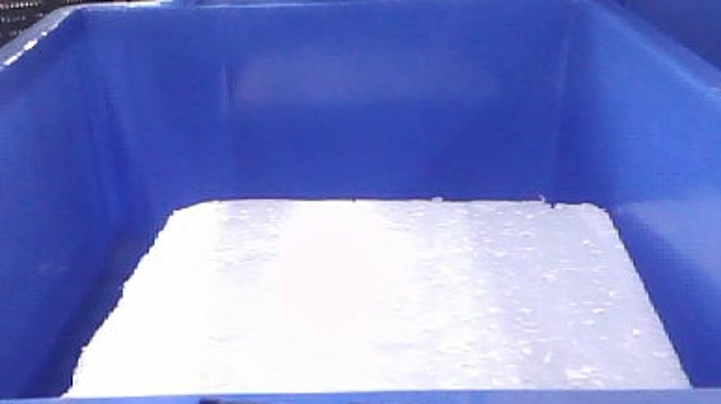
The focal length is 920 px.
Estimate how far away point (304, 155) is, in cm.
63.1
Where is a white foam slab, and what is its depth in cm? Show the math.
Location: (384, 296)
Edge pixels: (120, 298), (646, 291)
Apparent size = √((646 - 120)² + (298 - 291)²) = 526 px
Physical size ≈ 23.8 cm
Depth = focal length × physical size / apparent size = 920 × 23.8 / 526 = 41.6 cm
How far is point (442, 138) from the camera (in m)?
0.618
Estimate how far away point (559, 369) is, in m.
0.359
